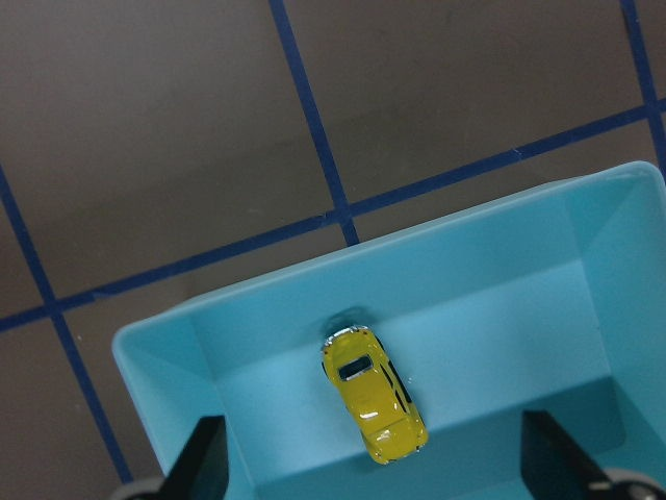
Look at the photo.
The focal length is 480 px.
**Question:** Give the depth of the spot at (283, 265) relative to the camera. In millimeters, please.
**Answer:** 374 millimetres.

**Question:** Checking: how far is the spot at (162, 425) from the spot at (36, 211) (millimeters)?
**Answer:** 198 millimetres.

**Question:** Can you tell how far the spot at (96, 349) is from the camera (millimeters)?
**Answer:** 386 millimetres.

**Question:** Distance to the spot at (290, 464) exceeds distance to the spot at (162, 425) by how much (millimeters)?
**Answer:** 92 millimetres.

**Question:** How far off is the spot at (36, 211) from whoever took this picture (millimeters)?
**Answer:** 371 millimetres.

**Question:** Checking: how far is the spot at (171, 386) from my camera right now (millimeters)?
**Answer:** 324 millimetres.

